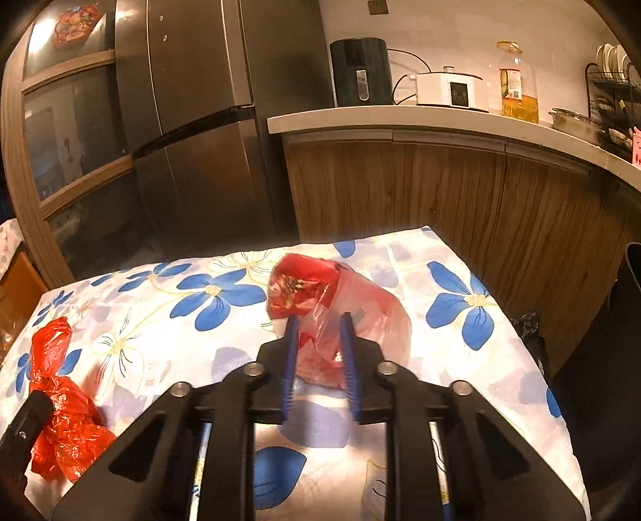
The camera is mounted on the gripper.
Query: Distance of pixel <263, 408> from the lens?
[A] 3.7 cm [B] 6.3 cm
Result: B
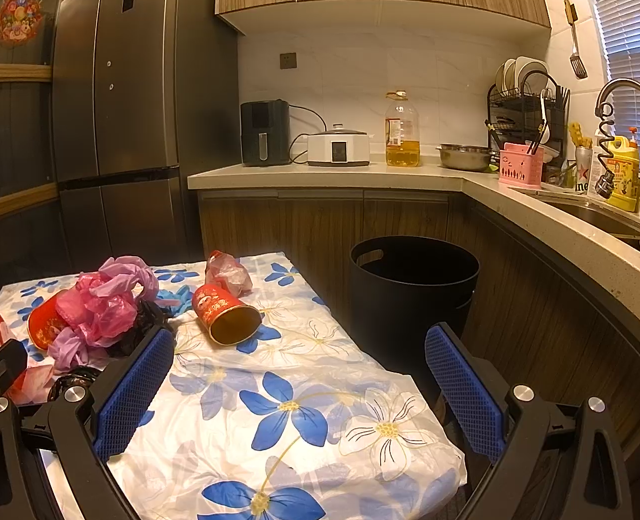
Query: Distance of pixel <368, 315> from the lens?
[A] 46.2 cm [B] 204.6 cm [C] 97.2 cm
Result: A
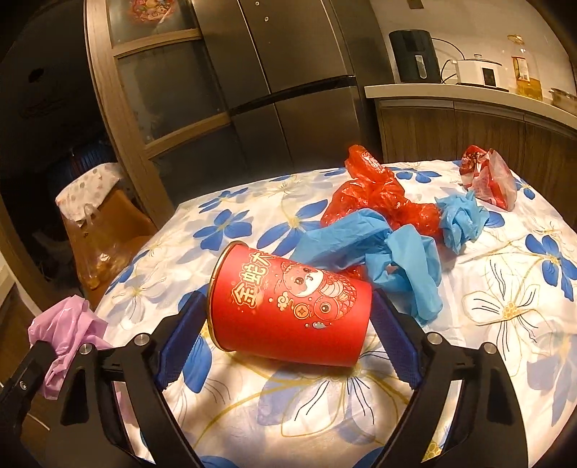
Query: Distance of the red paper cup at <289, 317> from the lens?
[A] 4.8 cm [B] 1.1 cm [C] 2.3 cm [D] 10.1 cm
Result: D
